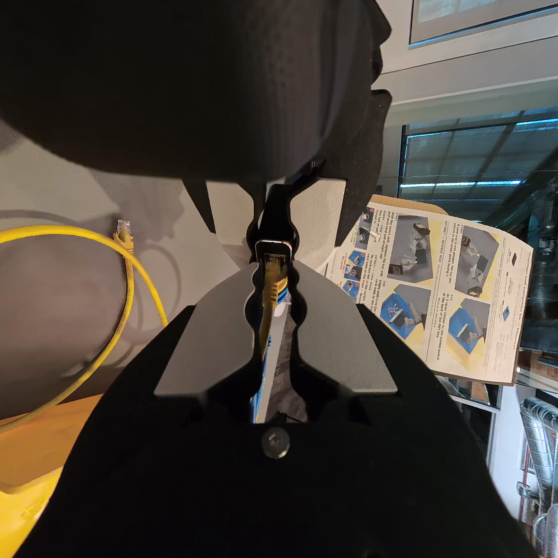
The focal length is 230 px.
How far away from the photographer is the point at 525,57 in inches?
87.84

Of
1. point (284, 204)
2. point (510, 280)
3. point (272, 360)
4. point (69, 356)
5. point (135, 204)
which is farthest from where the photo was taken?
point (272, 360)

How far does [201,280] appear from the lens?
1.181 ft

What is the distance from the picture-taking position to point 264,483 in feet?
0.145

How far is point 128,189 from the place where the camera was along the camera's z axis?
246 mm

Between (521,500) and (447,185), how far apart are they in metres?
5.027

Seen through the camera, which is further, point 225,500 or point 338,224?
point 338,224

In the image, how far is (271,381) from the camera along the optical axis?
0.650 meters

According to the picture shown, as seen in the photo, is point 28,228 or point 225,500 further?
point 28,228

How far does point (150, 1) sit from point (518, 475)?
468.0 centimetres

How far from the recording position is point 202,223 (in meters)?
0.343

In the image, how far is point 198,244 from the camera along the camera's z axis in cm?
34.2

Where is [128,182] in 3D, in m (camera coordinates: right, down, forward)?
(-0.158, -0.101, 0.246)

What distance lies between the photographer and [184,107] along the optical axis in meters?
0.027

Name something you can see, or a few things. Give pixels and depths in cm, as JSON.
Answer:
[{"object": "printed instruction sheet", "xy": [438, 289], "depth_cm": 42.7}]

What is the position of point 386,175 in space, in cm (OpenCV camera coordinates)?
(217.8, -209.5, 474.8)

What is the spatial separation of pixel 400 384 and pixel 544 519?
3.713 m

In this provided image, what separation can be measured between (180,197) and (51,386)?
238 mm
